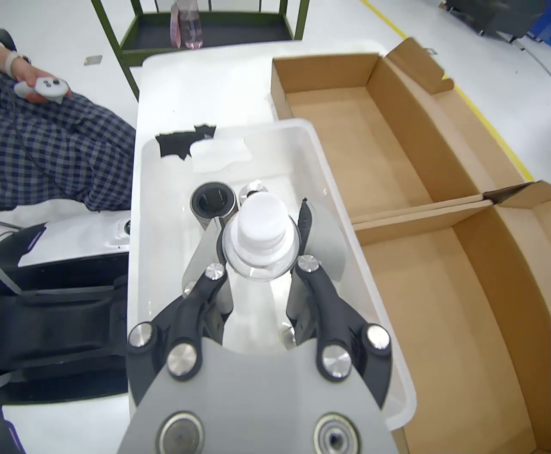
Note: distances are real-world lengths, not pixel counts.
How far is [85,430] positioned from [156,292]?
0.41m

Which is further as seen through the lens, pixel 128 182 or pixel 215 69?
pixel 128 182

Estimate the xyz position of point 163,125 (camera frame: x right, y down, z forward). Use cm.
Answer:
(-18.9, -17.1, 36.7)

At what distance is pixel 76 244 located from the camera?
49.9cm

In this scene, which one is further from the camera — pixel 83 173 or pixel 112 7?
pixel 112 7

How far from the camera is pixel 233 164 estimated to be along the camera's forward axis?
0.28 meters

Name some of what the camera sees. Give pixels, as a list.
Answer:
- clear bin (329, 172)
- black ring (214, 198)

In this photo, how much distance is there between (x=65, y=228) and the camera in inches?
20.51

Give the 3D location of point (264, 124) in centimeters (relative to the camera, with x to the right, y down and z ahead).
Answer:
(-0.4, -11.2, 24.1)

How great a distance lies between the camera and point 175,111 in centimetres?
38.2

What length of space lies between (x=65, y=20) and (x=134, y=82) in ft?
6.83

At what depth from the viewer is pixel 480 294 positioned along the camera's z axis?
0.26m

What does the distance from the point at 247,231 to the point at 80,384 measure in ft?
2.19

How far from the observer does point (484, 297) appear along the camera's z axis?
0.26 meters

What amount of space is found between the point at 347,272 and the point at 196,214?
0.17m

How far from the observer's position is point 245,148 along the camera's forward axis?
26.0 cm

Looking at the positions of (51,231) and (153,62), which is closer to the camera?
(153,62)

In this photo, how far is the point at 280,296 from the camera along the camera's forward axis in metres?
0.26
